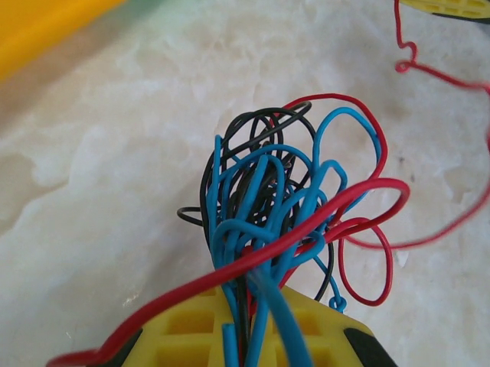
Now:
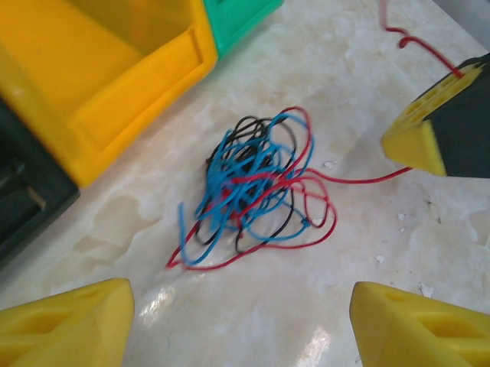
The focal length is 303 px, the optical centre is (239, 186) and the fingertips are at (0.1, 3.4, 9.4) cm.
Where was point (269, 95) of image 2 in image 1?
[214, 39]
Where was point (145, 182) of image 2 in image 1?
[45, 137]
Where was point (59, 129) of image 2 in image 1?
out of view
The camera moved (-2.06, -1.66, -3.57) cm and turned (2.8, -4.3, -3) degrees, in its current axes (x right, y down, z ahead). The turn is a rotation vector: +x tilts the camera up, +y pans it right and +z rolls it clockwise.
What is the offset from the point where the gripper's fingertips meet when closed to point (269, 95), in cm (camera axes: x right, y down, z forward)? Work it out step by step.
In image 1: (214, 39)
Lens distortion: small
Corrected for the turn = (214, 39) rotated by (-2.8, 4.3, 3) degrees = (244, 57)
Shift in y = 57 - 95 = -38 px
Pixels from centre = 57 - 186 = -129 px
Depth = (focal length * move down - pixels from centre * move ahead) / shift = (303 * (-1.66) - (-129) * (-3.57)) / (-38) = (-502.98 - 460.53) / (-38) = -963.51 / (-38) = 25.4 cm
Right of the camera = (x - centre x) * depth / focal length = (269 - 239) * 25.4 / 303 = 2.5 cm
Down from the camera = (y - centre y) * depth / focal length = (95 - 186) * 25.4 / 303 = -7.6 cm
From the fingertips = (right, down, depth) - fingertips = (2.5, -7.6, 25.4) - (0.1, 3.4, 9.4) = (2.4, -11.0, 16.0) cm
Between the fingers? no
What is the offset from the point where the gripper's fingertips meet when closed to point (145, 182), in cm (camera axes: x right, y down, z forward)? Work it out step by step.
In image 1: (45, 137)
Lens distortion: small
Corrected for the turn = (45, 137) rotated by (-2.8, 4.3, 3) degrees = (79, 145)
Shift in x = 79 - 145 = -66 px
Pixels from centre = 79 - 239 = -160 px
Depth = (focal length * move right - pixels from centre * move ahead) / shift = (303 * (-2.06) - (-160) * (-3.57)) / (-66) = (-624.18 - 571.2) / (-66) = -1195.38 / (-66) = 18.1 cm
Right of the camera = (x - centre x) * depth / focal length = (145 - 239) * 18.1 / 303 = -5.6 cm
Down from the camera = (y - centre y) * depth / focal length = (182 - 186) * 18.1 / 303 = -0.2 cm
From the fingertips = (right, down, depth) - fingertips = (-5.6, -0.2, 18.1) - (0.1, 3.4, 9.4) = (-5.7, -3.6, 8.7) cm
Between the fingers? no
